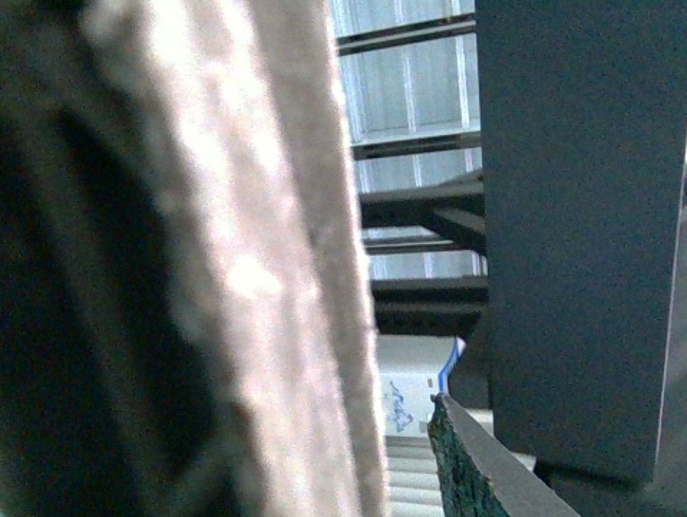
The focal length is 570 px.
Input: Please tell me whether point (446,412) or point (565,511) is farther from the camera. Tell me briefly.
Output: Probably point (446,412).
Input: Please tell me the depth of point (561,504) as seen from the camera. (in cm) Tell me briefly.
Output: The depth is 7 cm.
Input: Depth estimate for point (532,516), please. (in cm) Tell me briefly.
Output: Point (532,516) sits about 7 cm away.
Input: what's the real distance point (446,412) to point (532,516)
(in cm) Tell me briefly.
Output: About 3 cm, straight-line.
